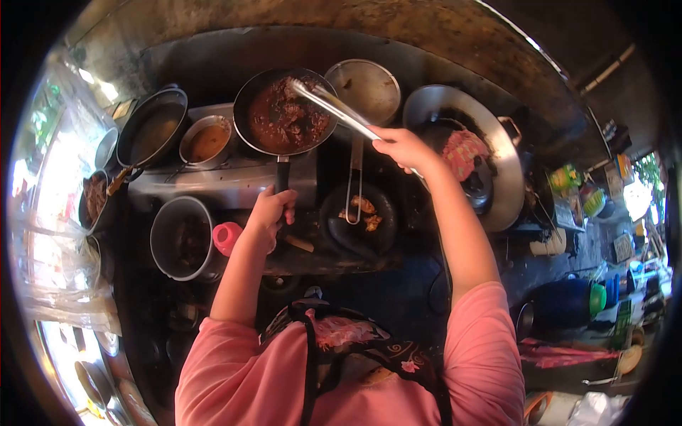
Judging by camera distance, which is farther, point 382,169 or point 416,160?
point 382,169

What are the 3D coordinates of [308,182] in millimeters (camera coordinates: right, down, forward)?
(-112, -101, 609)

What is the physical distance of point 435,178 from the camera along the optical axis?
310mm

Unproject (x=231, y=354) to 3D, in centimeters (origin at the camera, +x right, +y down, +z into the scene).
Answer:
(-14.9, 17.6, 21.0)

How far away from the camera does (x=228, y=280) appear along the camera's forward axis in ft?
1.037

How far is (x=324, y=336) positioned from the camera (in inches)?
11.35

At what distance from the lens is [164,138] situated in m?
0.478

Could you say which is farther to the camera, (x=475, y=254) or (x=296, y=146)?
(x=296, y=146)

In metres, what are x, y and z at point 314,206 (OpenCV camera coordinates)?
(-0.102, -0.035, 0.663)

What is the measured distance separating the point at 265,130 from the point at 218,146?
0.579ft

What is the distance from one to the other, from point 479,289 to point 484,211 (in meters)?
0.556

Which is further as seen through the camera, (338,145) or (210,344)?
(338,145)

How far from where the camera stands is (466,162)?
58.5cm

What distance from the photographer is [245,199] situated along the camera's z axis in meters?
0.569

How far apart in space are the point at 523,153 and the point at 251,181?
1.311 metres

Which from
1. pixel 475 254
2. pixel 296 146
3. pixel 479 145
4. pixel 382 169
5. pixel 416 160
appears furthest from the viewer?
pixel 382 169

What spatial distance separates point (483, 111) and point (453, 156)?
1.201 ft

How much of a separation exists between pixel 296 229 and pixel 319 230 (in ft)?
0.240

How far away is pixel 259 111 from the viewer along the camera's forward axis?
1.485 ft

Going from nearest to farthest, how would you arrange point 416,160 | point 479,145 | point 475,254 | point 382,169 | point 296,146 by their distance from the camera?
point 475,254, point 416,160, point 296,146, point 479,145, point 382,169

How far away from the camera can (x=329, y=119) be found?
0.502 m

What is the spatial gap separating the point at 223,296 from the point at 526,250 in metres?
2.400

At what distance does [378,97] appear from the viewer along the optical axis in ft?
2.011
